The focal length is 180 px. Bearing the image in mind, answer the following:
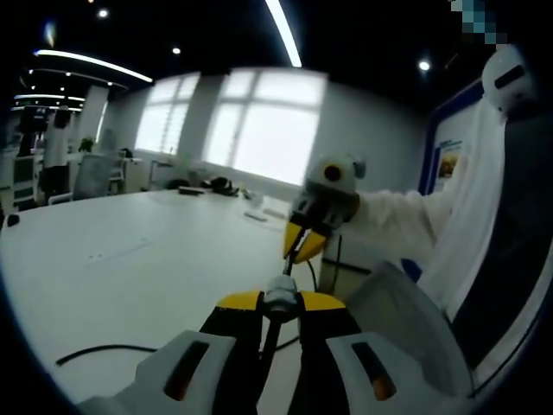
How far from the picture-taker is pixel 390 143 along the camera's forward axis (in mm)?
2042

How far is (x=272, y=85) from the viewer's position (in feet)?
7.54

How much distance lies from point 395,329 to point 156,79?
5063 mm

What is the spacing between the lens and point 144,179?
284.4cm

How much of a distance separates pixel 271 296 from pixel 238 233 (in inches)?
31.06

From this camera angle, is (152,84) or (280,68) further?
(152,84)

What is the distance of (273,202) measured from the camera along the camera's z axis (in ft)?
5.93

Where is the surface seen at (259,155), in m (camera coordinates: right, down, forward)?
(-0.279, -0.768, 2.533)

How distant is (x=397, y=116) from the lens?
193.9 cm

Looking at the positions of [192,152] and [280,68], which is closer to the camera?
[280,68]

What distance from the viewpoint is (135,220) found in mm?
615

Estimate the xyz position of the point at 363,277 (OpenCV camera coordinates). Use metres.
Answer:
(1.226, 0.995, 2.322)

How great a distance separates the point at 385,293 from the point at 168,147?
370.7 centimetres

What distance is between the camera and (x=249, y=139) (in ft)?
8.29

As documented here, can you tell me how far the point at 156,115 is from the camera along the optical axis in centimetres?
282.0

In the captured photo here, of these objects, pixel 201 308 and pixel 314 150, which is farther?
pixel 314 150

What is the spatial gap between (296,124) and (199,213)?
6.446 feet

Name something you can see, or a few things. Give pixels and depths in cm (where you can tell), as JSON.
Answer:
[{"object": "cable", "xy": [288, 268]}, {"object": "gland", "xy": [281, 293], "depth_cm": 10.0}]
